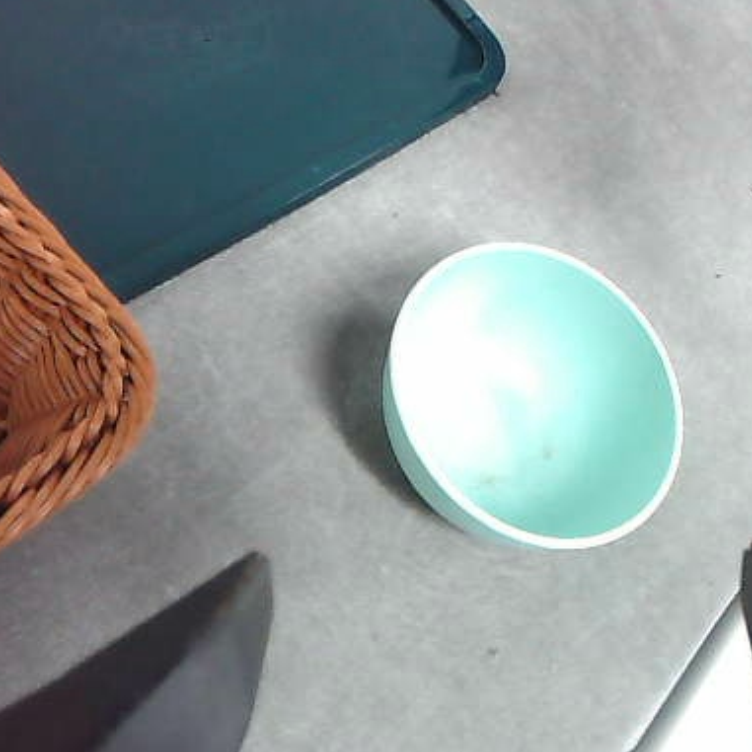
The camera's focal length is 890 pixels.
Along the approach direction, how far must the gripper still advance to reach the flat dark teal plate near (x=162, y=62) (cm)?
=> 28.9 cm
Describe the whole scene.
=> An empty mint-green bowl sits on a mottled grey surface. Part of a brown woven basket is at the left edge, and a flat dark teal object with a raised rim is at the upper left. Dark pointed shapes, probably the gripper's fingers, show at the lower left and right edge.
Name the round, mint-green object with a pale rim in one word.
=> Bowl
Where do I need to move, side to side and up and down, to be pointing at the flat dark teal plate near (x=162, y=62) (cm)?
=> 14.6 cm left, 5.5 cm up
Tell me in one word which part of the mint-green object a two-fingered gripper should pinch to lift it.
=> Rim
